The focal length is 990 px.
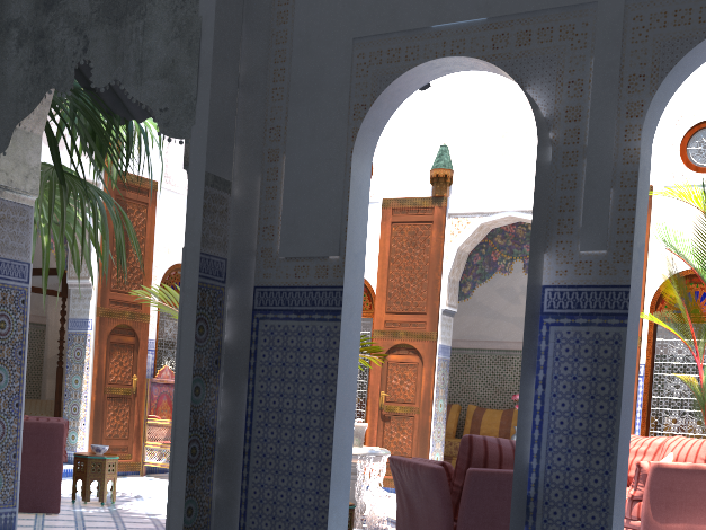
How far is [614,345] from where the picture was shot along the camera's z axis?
312cm

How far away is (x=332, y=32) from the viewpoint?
12.4ft

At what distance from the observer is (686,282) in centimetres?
759

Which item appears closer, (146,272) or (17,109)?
(17,109)

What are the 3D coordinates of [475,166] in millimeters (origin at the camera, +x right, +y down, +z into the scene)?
(1008, -792, 8498)

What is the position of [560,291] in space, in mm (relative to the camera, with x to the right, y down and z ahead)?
(660, 90, 3229)

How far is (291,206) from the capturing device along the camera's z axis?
12.3ft

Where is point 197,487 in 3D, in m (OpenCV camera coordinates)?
(-0.59, 0.84, 3.66)

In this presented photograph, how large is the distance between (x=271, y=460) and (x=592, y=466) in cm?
120

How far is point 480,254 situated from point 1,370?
5203 millimetres

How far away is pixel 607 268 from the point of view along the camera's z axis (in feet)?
10.4

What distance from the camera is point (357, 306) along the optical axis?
3.52 meters

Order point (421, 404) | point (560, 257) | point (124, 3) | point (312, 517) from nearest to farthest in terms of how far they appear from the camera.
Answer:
point (560, 257), point (312, 517), point (124, 3), point (421, 404)

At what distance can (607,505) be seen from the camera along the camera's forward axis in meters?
3.05

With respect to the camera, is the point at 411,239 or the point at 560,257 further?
the point at 411,239

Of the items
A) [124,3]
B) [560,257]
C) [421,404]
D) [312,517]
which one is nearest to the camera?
[560,257]

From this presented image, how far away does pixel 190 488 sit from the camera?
3.63 m

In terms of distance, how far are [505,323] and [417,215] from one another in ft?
8.15

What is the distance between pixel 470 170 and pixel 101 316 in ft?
10.7

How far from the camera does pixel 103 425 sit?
7.90 meters

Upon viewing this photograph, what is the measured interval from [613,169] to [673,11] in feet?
1.60

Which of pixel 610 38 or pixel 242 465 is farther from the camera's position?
pixel 242 465

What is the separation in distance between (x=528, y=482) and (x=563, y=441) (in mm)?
174
